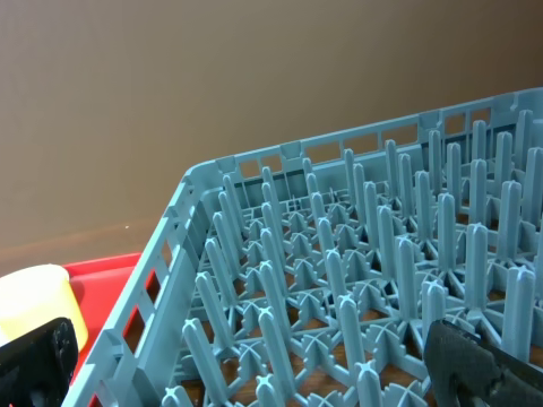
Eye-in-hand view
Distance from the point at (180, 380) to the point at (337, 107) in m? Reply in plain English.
Roughly 0.451 m in a straight line.

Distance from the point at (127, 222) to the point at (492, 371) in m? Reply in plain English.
Roughly 0.663 m in a straight line.

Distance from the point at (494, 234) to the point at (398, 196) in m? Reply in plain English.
Roughly 0.131 m in a straight line.

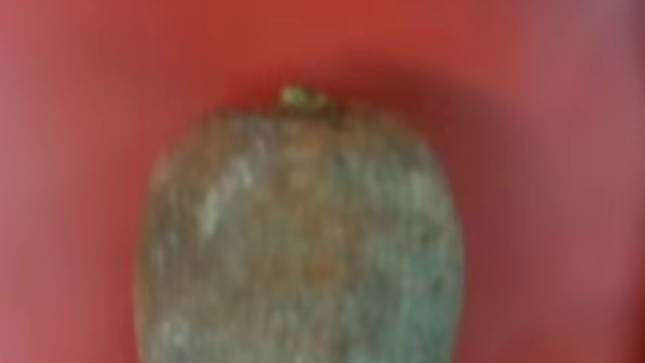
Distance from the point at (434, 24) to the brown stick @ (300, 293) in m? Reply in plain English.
Roughly 0.044 m in a straight line.

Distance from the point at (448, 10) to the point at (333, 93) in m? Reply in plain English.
Roughly 0.018 m in a straight line.

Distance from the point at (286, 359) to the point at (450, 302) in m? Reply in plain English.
Roughly 0.020 m in a straight line.

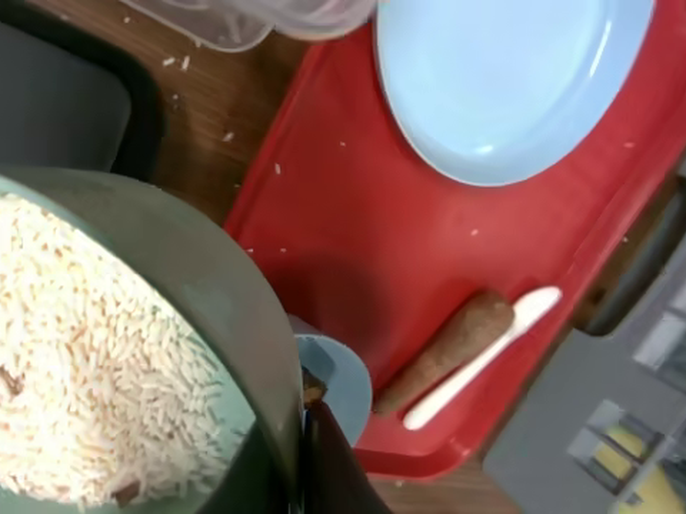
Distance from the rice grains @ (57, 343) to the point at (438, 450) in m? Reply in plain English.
Roughly 0.369 m in a straight line.

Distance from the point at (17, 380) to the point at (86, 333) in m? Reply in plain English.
Roughly 0.022 m in a straight line.

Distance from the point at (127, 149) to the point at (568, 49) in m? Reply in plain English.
Roughly 0.260 m in a straight line.

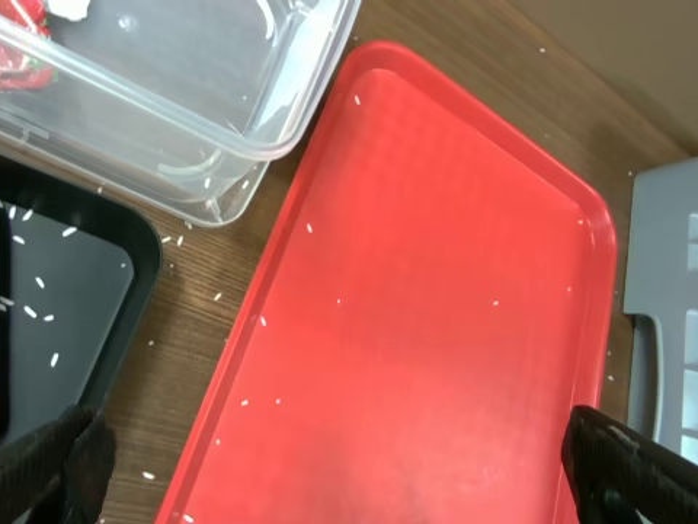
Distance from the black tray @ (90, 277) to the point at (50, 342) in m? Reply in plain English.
Roughly 0.037 m in a straight line.

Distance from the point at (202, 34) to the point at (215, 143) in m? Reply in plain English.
Roughly 0.156 m in a straight line.

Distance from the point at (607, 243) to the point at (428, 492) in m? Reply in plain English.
Roughly 0.278 m in a straight line.

